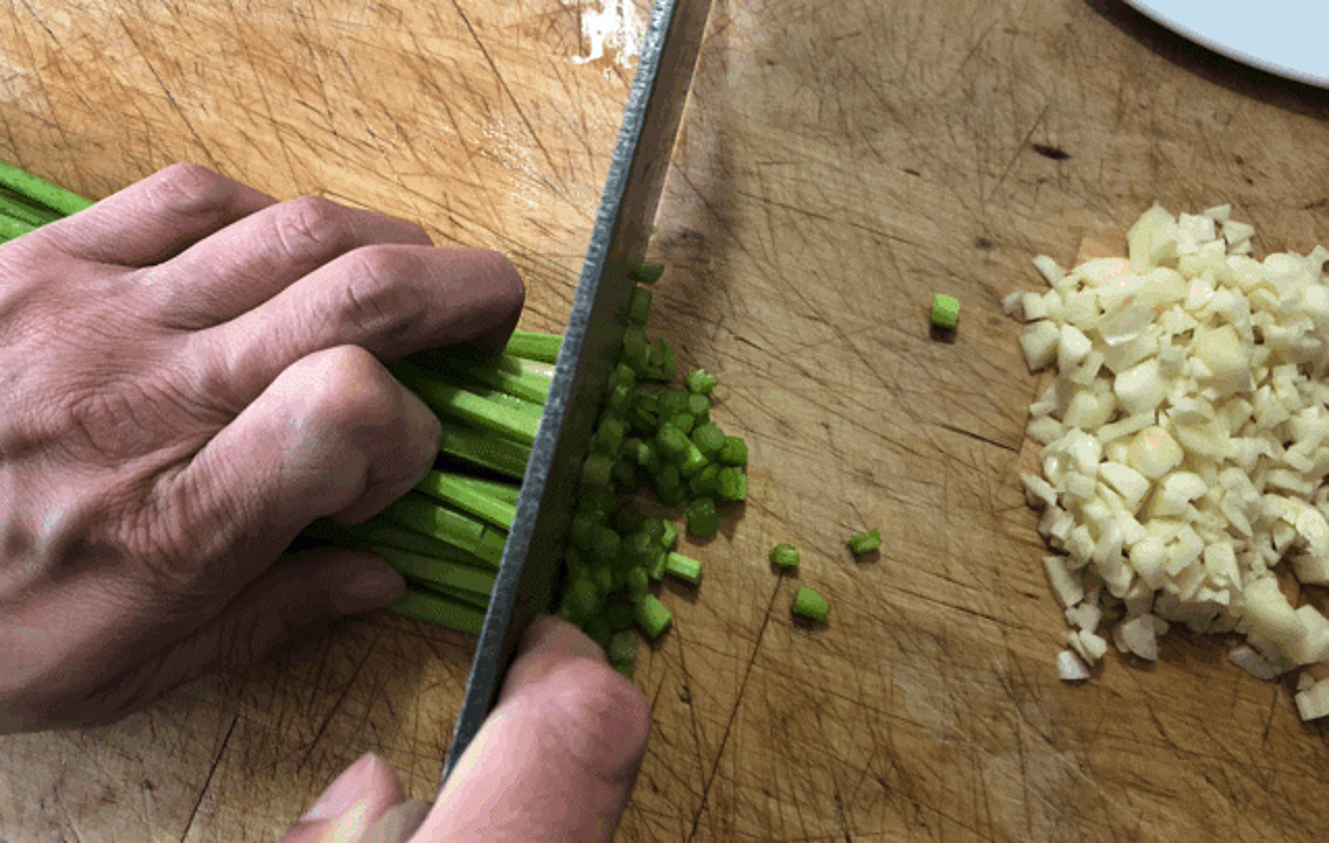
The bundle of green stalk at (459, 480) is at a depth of 204 mm.
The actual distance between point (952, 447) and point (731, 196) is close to 68 mm.
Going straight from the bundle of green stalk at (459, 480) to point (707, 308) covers 63 mm.
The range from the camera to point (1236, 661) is 223 mm.
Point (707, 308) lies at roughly 232 mm from the camera.
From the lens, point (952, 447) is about 229 mm away.
